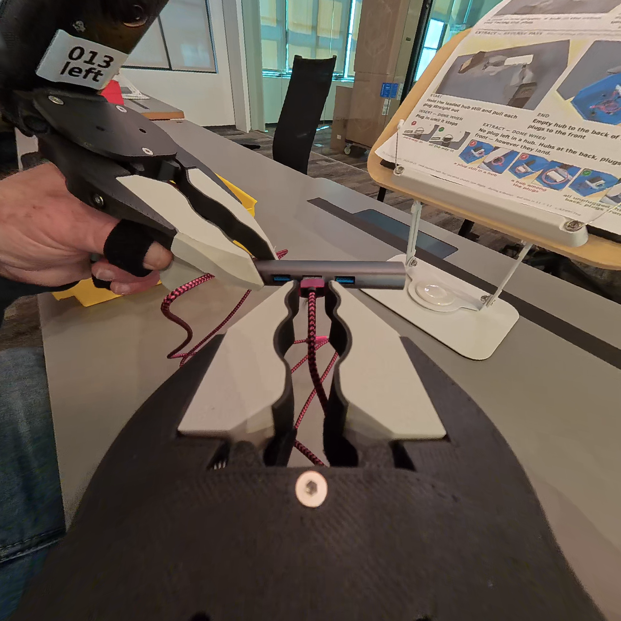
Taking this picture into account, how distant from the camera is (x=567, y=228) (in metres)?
0.243

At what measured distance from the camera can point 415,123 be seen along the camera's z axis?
0.351 m

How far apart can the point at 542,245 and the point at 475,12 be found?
257.54 inches

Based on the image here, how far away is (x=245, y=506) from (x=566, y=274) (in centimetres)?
229.0

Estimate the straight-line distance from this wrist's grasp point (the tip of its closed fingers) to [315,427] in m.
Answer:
0.176

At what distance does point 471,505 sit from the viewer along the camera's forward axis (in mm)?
48

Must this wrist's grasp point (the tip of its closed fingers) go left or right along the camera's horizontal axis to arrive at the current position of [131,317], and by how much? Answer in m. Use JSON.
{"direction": "left", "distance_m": 0.247}

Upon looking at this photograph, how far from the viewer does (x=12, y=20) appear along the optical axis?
11.9 centimetres

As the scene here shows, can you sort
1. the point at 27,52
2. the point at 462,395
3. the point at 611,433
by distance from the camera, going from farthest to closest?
the point at 611,433 → the point at 27,52 → the point at 462,395

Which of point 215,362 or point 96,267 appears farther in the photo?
point 96,267

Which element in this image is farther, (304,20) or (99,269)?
(304,20)

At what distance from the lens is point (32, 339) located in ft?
3.832

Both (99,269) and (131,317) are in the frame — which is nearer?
(99,269)

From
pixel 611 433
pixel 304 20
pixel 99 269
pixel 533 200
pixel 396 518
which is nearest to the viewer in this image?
pixel 396 518

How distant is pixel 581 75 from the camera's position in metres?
0.271

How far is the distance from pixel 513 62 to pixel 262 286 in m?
0.409

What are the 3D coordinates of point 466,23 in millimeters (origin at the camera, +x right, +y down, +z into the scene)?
(2550, -4681, 4248)

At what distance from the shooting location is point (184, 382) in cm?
7.5

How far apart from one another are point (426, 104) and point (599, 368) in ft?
1.377

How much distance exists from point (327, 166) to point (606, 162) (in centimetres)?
361.1

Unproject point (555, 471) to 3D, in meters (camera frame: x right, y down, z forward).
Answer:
(0.234, 0.154, 0.249)

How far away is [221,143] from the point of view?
1.171 metres

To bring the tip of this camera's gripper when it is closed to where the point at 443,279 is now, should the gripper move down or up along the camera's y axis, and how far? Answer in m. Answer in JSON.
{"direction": "up", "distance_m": 0.041}

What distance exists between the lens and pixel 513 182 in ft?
0.905

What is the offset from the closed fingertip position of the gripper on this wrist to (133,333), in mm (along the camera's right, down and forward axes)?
(-231, 45, 187)

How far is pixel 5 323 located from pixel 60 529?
5.167 feet

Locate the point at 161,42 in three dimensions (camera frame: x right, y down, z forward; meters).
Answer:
(-2.115, -3.810, 3.700)
